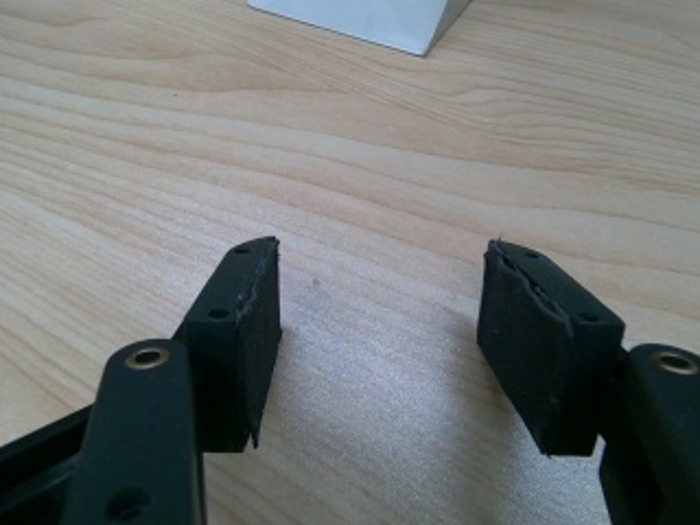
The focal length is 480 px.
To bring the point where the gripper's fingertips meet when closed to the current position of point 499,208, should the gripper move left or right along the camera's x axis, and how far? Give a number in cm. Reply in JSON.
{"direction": "right", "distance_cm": 3.4}

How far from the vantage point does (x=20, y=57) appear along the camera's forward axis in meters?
0.169

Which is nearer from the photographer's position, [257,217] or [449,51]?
[257,217]

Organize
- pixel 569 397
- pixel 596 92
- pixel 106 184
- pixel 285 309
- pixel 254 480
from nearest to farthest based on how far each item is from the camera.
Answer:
pixel 569 397, pixel 254 480, pixel 285 309, pixel 106 184, pixel 596 92

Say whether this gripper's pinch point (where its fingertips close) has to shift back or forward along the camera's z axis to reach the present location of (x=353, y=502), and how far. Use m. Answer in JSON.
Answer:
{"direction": "back", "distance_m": 0.025}

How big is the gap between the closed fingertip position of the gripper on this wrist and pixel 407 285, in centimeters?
0.8

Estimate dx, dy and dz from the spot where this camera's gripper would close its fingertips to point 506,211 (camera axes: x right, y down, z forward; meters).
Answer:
(0.036, -0.021, 0.019)

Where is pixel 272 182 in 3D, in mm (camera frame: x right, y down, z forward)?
(-22, -23, 135)

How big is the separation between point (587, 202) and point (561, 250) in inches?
0.84

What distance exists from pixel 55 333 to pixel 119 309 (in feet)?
0.046

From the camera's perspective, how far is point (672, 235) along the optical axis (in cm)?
12.8

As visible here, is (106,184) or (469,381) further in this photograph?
(106,184)

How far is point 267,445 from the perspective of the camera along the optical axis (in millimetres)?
93

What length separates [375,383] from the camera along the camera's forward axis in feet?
0.332

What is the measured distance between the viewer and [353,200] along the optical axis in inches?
5.21

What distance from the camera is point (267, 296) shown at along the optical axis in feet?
0.279

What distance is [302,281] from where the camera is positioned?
0.116 metres

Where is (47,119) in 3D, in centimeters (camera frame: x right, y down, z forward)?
(-9.7, -4.6, 14.9)

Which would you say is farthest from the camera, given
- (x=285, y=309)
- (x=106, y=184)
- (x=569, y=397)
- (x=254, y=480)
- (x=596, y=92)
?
(x=596, y=92)

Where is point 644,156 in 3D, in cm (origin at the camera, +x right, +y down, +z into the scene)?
(9.0, -3.2, 14.6)

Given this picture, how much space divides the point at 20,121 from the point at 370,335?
5.20 inches

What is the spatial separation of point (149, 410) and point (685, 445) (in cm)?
5.9

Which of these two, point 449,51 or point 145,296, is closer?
point 145,296

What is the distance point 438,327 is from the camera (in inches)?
4.31

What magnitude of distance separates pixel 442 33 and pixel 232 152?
0.322ft

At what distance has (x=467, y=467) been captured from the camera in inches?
3.62

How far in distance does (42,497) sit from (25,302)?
69 mm
